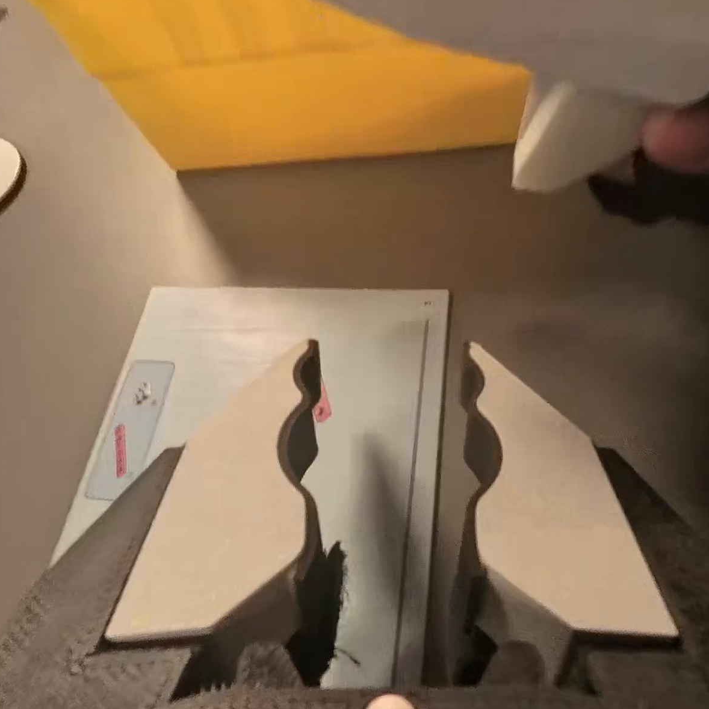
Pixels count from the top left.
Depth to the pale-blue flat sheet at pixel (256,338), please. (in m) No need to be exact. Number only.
0.20
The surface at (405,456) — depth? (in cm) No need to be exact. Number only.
16
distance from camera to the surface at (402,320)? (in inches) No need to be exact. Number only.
7
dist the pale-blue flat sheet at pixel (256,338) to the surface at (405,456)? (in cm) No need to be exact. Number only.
8
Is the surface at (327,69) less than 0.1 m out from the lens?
No
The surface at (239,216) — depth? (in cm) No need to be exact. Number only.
23
